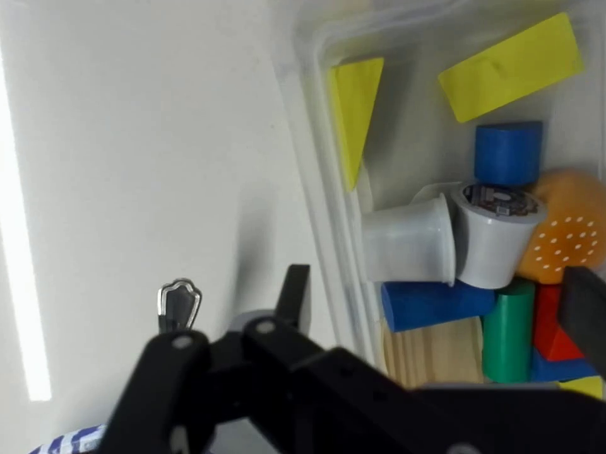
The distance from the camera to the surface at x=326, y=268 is 28.3 centimeters.
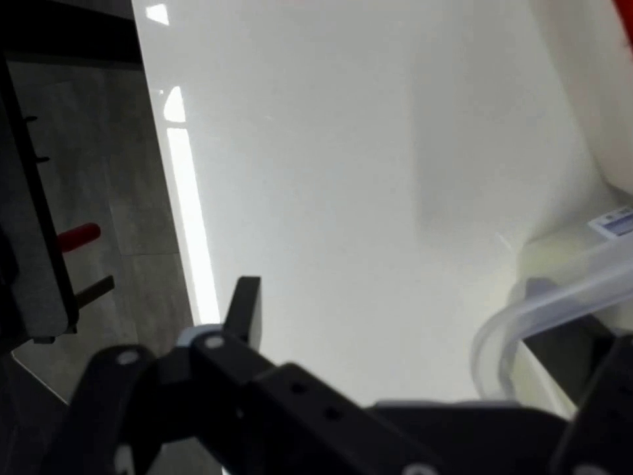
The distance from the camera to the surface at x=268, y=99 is 22.7 centimeters.
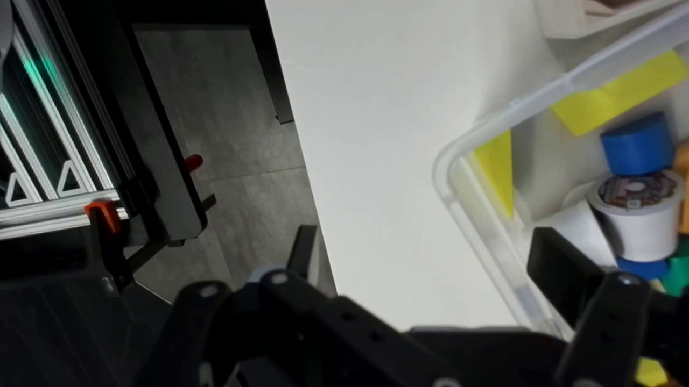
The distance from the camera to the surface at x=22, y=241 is 49.5 centimeters.
